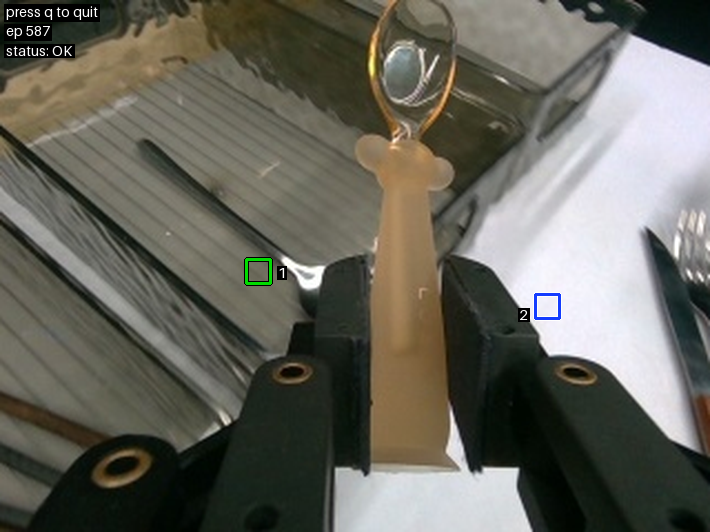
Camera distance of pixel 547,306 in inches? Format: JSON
{"value_in": 9.7}

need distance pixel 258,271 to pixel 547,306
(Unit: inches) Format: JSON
{"value_in": 5.8}

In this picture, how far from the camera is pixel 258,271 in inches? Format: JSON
{"value_in": 9.6}

